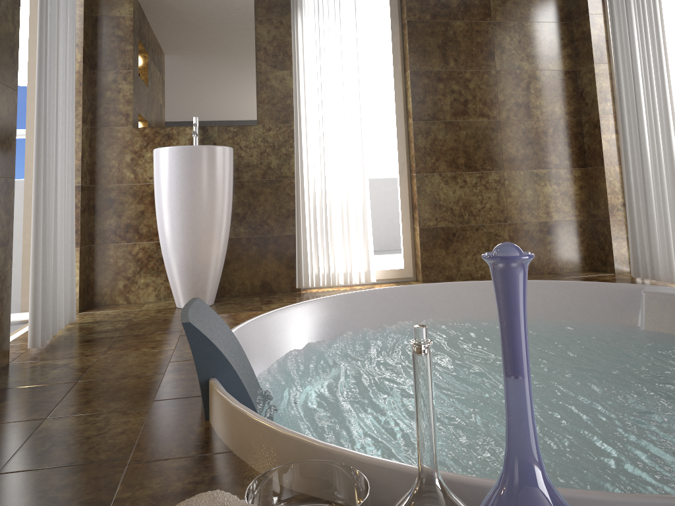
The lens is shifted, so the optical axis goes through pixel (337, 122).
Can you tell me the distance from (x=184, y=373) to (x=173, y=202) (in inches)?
65.5

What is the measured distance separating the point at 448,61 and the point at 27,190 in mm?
2753

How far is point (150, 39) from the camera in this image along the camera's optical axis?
364 centimetres

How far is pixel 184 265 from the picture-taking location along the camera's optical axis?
10.3 feet

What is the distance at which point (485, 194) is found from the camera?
154 inches

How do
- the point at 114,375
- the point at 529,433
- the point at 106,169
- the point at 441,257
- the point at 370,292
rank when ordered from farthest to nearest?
the point at 441,257 > the point at 106,169 > the point at 370,292 > the point at 114,375 > the point at 529,433

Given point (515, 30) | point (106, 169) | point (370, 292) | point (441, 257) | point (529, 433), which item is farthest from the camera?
point (515, 30)

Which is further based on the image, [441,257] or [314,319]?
[441,257]

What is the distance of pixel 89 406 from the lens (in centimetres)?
170

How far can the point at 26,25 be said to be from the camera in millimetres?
3288

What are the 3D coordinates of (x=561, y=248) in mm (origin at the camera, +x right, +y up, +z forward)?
(1550, -878, 3945)

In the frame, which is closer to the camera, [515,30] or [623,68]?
[623,68]

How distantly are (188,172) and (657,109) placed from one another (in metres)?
2.73

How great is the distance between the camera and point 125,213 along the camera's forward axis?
11.4 feet

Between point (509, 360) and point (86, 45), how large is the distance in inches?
134

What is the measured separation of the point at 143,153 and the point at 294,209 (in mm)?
1009

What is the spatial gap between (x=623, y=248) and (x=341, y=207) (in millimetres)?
1915

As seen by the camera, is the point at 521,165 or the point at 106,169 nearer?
the point at 106,169

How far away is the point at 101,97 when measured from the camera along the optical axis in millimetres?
3546

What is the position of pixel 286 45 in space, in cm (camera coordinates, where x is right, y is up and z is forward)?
(-34, 51, 380)

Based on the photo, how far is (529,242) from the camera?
3.91m

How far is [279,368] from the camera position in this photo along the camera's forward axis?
1.70 m

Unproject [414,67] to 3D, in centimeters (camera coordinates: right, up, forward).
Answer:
(54, 38, 394)
